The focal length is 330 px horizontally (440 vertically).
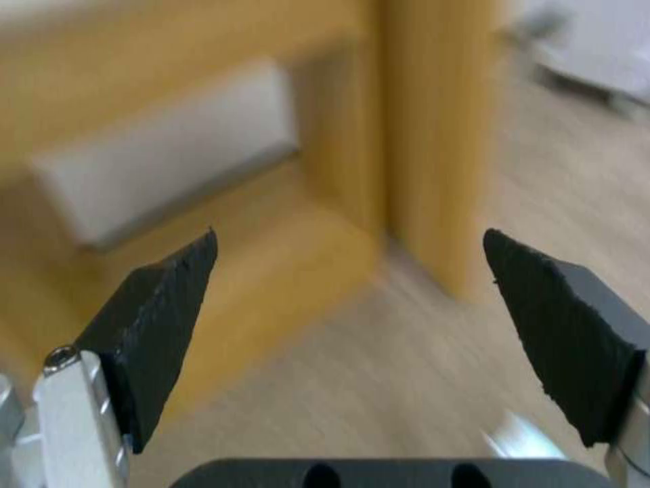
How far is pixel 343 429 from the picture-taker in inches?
21.66

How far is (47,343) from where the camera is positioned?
0.511m

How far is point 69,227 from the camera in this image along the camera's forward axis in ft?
2.406

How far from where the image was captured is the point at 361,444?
1.737 ft

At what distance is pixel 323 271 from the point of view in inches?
26.63

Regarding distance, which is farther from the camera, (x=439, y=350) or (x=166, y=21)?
(x=439, y=350)

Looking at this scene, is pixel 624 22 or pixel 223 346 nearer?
pixel 223 346

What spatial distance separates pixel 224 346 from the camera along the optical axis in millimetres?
615

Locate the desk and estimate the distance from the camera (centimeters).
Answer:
(204, 136), 96.0 centimeters

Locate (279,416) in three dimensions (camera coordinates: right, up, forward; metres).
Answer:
(-0.081, -0.232, 0.586)

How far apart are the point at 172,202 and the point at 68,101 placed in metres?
0.640

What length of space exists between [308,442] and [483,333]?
0.351 meters

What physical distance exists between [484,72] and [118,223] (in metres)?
0.939

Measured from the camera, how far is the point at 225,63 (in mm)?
424

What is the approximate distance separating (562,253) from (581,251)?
1.46 inches

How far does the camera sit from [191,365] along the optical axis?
1.954 feet

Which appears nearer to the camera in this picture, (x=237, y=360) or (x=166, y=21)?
(x=166, y=21)

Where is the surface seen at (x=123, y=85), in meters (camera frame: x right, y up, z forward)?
(-0.235, 0.137, 0.385)
